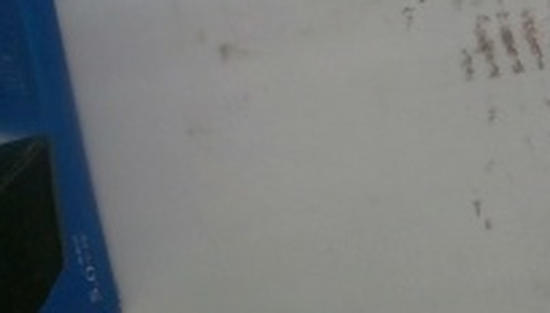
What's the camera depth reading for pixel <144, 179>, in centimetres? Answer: approximately 29.1 cm
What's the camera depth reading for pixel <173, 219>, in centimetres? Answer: approximately 29.3 cm
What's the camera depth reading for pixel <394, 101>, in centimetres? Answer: approximately 28.4 cm
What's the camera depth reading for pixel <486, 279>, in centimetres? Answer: approximately 29.1 cm
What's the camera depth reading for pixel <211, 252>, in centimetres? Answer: approximately 29.4 cm
